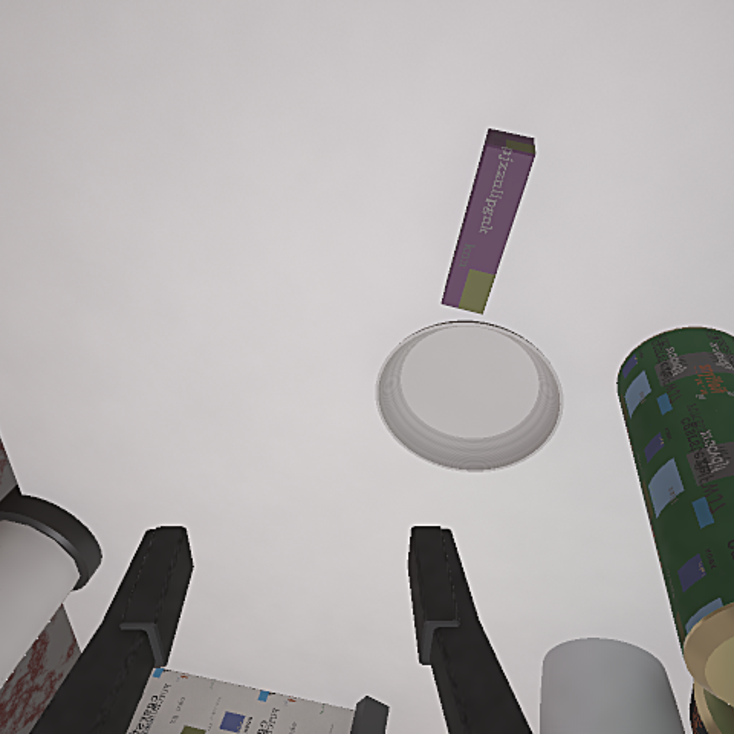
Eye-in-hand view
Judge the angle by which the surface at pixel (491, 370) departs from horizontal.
About 0°.
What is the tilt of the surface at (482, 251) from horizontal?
About 0°.
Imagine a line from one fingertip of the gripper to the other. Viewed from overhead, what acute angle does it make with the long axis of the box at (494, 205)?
About 82°.
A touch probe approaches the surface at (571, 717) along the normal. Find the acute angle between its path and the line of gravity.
About 88°.
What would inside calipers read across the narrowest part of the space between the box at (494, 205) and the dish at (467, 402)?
About 0.9 centimeters.
